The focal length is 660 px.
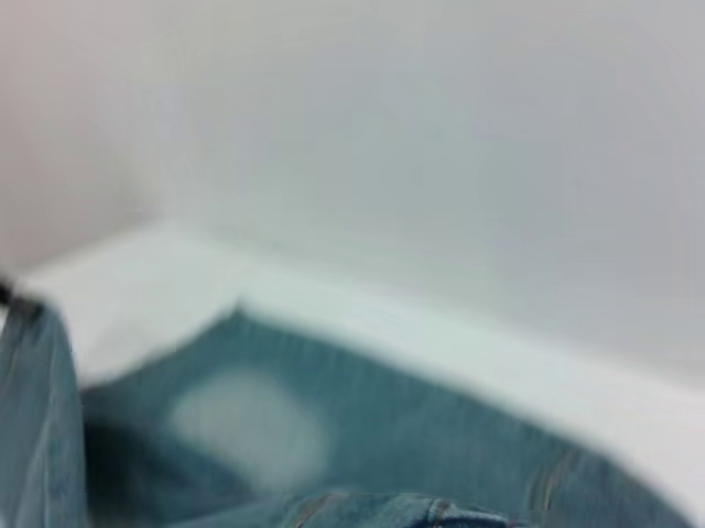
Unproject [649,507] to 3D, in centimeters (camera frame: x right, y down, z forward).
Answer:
(15.6, 13.0, 36.2)

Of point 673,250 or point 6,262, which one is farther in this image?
point 6,262

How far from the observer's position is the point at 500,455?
418mm

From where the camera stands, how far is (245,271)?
76.0 centimetres

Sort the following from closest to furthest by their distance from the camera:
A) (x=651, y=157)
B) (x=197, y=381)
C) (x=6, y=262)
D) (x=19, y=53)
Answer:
(x=651, y=157), (x=197, y=381), (x=19, y=53), (x=6, y=262)

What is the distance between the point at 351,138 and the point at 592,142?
0.729 feet

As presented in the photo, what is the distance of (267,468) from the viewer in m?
0.441

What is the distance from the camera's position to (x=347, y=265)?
661 millimetres

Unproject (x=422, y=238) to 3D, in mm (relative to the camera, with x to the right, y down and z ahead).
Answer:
(53, -24, 568)

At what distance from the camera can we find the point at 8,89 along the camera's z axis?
3.704 ft

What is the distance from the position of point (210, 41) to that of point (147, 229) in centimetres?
36.6

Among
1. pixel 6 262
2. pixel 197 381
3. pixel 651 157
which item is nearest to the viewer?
pixel 651 157

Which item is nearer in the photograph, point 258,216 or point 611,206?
point 611,206

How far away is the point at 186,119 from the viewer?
764mm

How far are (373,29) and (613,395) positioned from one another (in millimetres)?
322

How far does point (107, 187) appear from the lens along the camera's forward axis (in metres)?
1.004

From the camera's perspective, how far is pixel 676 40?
0.368 metres

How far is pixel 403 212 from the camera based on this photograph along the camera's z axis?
573 mm

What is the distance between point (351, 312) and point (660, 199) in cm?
30.4

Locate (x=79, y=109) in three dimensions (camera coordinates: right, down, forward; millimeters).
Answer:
(-398, -223, 957)

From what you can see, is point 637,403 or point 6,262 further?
point 6,262

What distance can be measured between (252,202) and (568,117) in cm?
40.0

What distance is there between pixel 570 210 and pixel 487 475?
0.185 metres
